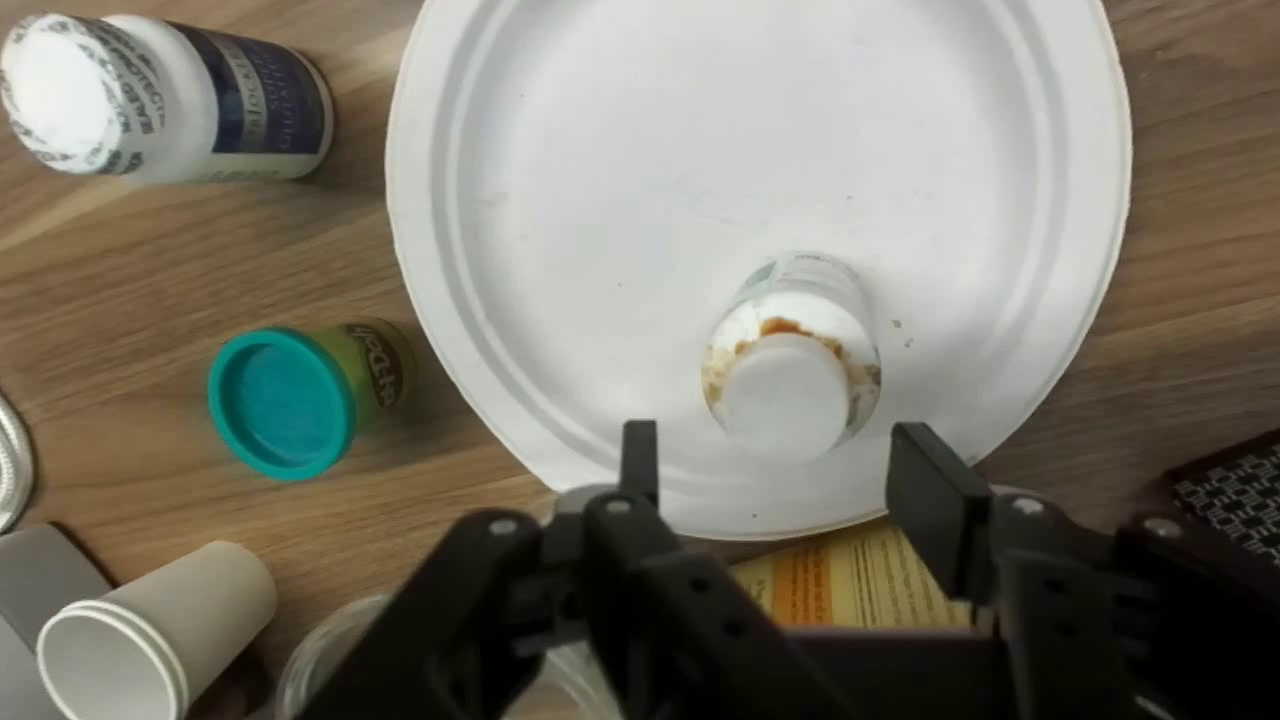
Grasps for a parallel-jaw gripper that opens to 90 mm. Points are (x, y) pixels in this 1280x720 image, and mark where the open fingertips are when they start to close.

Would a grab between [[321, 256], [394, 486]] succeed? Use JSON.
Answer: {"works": true}

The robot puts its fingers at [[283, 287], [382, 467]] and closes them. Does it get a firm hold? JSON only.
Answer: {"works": true}

